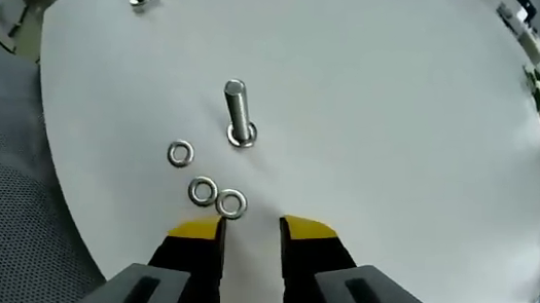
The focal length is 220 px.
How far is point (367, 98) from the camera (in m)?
0.157
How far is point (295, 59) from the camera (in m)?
0.175
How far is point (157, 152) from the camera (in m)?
0.146
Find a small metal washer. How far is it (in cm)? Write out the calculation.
Position in the image: (231, 215)
Endpoints: (216, 200), (246, 208)
Size in pixels = sqrt((246 - 216)^2 + (208 - 200)^2) = 31 px
Physical size ≈ 1.9 cm
Depth = focal length * physical size / size in pixels = 220 * 1.9 / 31 = 13.5 cm
